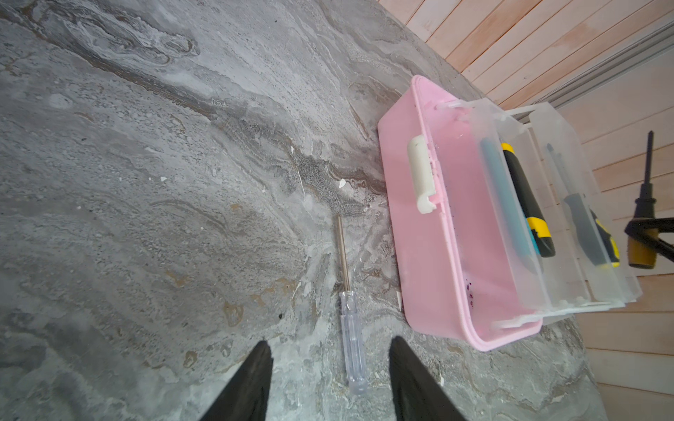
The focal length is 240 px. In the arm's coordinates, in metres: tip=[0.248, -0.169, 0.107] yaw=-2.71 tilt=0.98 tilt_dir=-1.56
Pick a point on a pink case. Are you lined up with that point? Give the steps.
Pink case: at (460, 294)
Spot straight below the gripper: (257, 340)
Error right in the image ≈ 0.145 m
Error up in the image ≈ 0.031 m
Image right, in the arm's axes = (cos(yaw), sin(yaw)) = (cos(-2.71), sin(-2.71)) = (-0.908, -0.418)
Image up, in the arm's axes = (-sin(yaw), cos(yaw)) = (0.418, -0.908)
Move = error right * image right + error up * image up = 0.145 * (-0.908, -0.418) + 0.031 * (0.418, -0.908) = (-0.119, -0.089) m
Target = tip + move = (0.248, -0.169) + (-0.119, -0.089) = (0.129, -0.258) m
Length of the move = sqrt((-0.119)^2 + (-0.089)^2) = 0.149 m
Lined up (within 0.02 m)? 0.149 >= 0.02, so no
